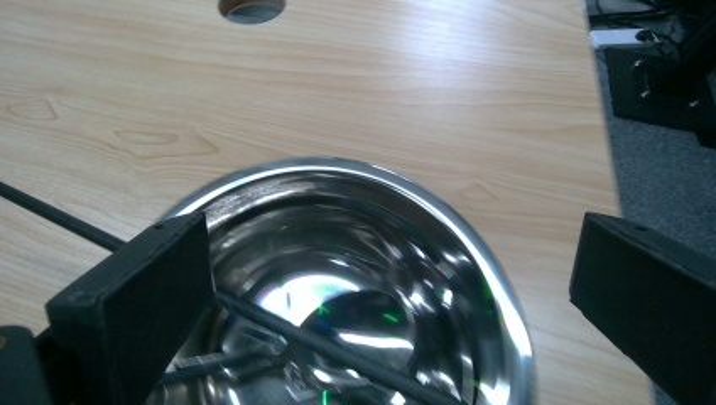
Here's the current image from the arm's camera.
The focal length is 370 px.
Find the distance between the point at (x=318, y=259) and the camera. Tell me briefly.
162 millimeters, roughly.

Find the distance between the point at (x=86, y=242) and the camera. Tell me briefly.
176 millimeters, roughly.

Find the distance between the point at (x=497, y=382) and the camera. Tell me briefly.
114 millimeters, roughly.

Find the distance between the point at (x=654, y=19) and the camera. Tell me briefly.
1342 millimeters, roughly.

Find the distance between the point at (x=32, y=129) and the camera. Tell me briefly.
208 millimeters, roughly.

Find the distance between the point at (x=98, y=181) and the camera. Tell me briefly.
194 millimeters, roughly.

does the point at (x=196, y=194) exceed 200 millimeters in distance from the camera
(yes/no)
No

